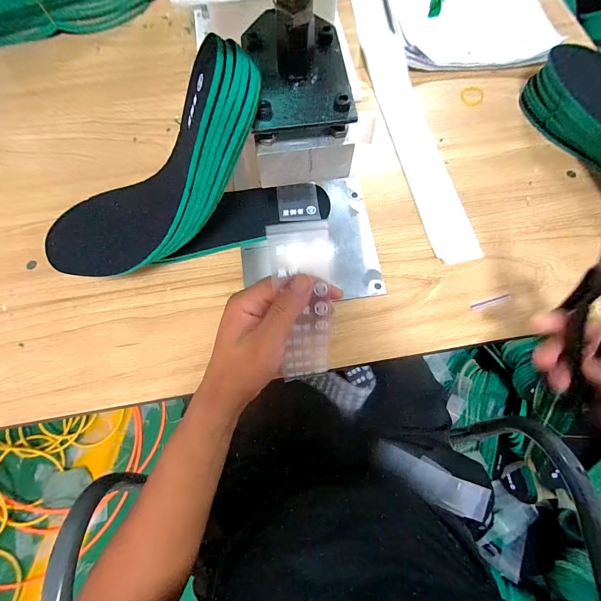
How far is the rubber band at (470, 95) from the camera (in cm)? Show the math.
Edges: (460, 96), (483, 96)
Actual size ≈ 3.0 cm
Size in the image = 483 - 460 = 23 px
Focal length ≈ 300 px
Distance from the camera = focal length × actual size / size in the image = 300 × 3.0 / 23 = 39.1 cm
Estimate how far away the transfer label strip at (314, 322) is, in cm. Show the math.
Edges: (297, 221), (317, 374)
Actual size ≈ 12.2 cm
Size in the image = √((317 - 297)² + (374 - 221)²) = 154 px
Distance from the camera = focal length × actual size / size in the image = 300 × 12.2 / 154 = 23.8 cm
